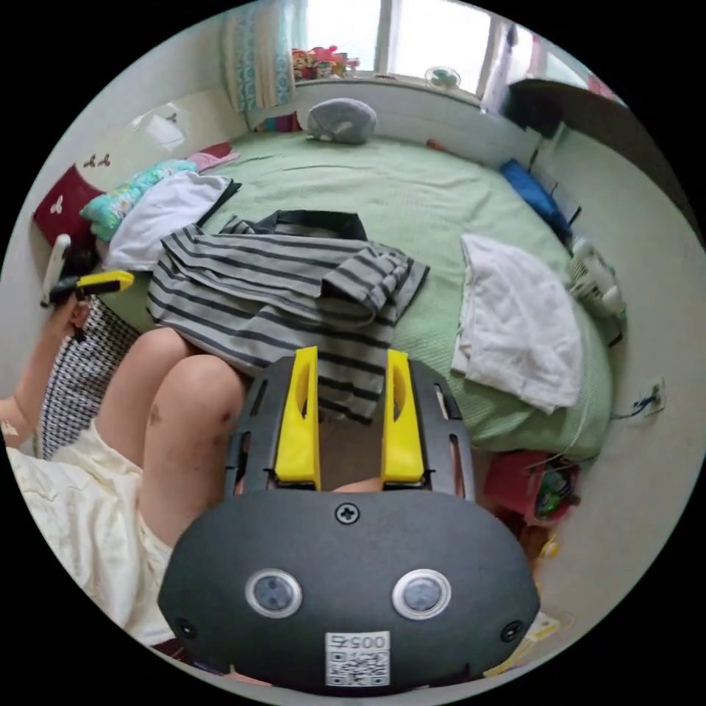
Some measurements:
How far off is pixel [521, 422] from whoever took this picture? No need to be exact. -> 0.28m.
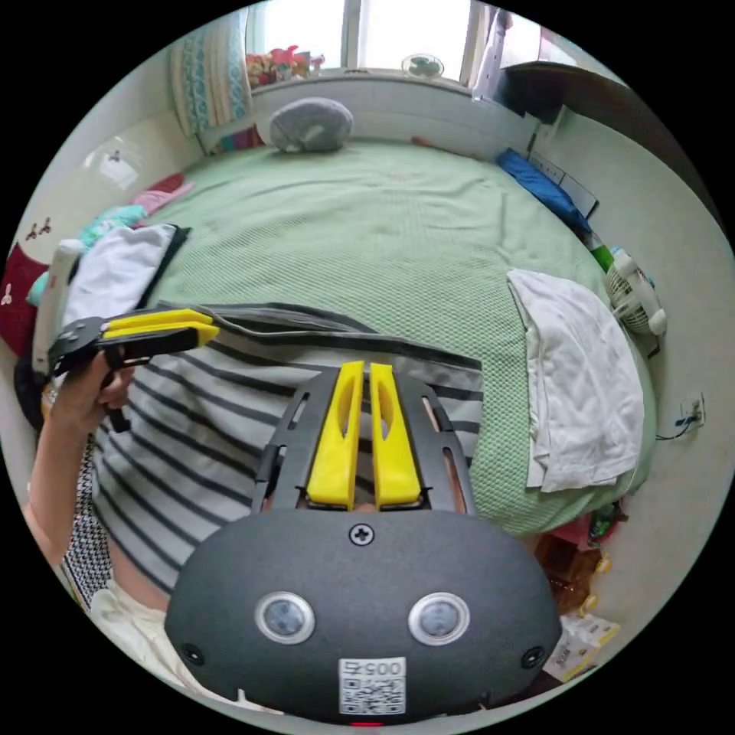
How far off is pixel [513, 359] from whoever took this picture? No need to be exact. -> 0.26m.
